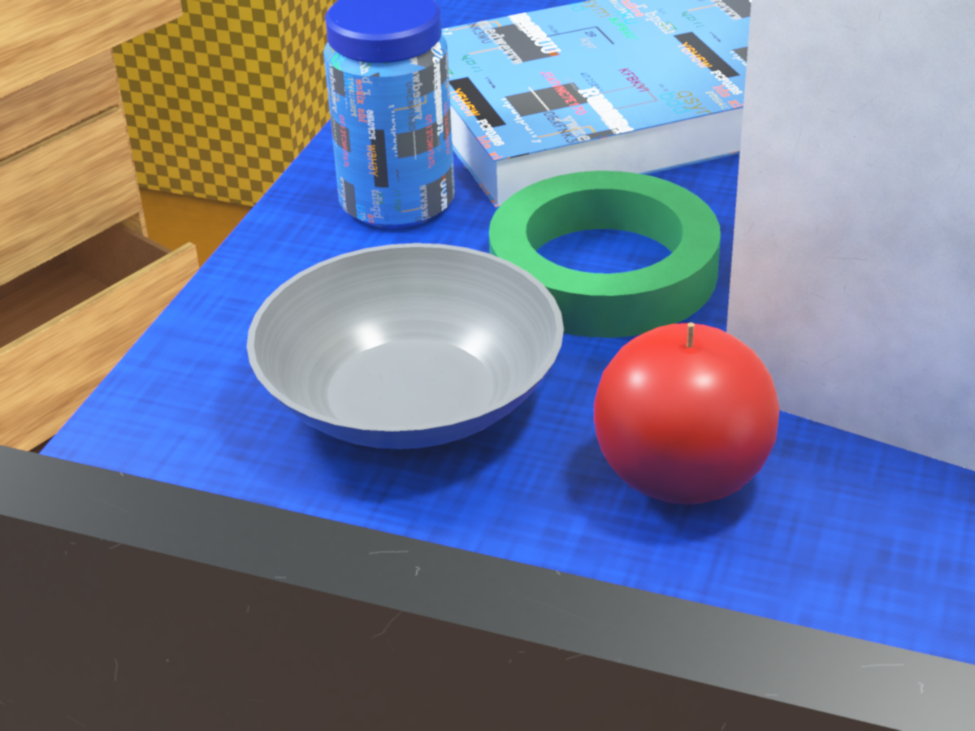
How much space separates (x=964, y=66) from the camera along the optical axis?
1.854 ft

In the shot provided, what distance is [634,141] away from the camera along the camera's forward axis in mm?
843

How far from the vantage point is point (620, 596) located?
0.317 meters

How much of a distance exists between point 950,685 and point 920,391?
1.213ft

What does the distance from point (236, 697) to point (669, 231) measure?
484 millimetres

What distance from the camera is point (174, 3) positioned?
1.876 m

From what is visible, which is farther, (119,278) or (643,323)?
(119,278)

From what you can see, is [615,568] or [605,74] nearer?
[615,568]

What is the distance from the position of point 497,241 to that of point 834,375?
0.182 meters

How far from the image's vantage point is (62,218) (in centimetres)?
208.4

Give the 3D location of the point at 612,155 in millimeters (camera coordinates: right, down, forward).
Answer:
(66, -111, 843)

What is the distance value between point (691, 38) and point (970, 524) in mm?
388

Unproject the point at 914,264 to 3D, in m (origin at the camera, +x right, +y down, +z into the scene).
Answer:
(0.166, -0.039, 0.620)

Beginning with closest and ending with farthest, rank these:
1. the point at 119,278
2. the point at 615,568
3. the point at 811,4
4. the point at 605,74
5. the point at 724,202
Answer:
the point at 811,4 < the point at 615,568 < the point at 724,202 < the point at 605,74 < the point at 119,278

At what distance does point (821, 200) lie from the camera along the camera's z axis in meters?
0.626

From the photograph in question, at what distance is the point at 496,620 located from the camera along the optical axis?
0.313 meters

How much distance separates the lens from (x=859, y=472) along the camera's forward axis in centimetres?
66.1

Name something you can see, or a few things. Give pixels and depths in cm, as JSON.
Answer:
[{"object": "book", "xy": [597, 89], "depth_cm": 87.4}]
